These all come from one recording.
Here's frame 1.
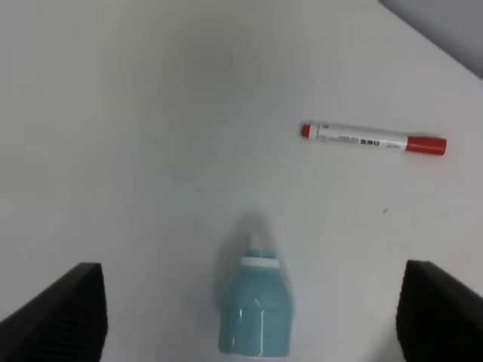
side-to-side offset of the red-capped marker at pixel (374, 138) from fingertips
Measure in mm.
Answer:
Right 134 millimetres
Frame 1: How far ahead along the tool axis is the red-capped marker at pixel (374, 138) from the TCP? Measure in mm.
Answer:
349 millimetres
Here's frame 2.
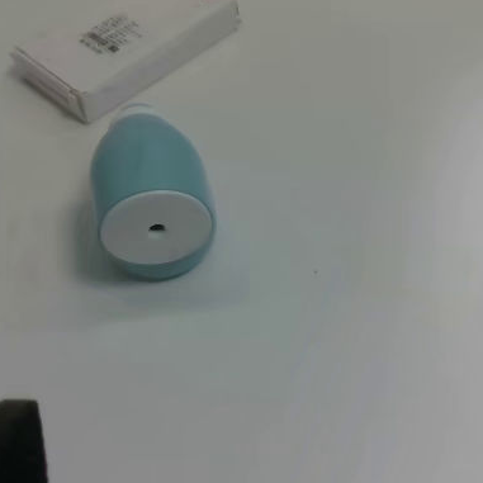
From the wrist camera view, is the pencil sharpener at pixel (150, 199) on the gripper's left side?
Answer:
Yes
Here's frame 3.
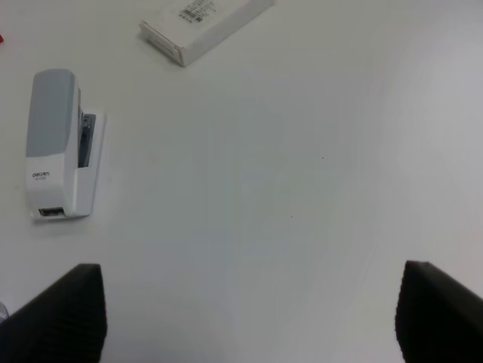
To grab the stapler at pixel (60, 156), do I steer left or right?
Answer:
Left
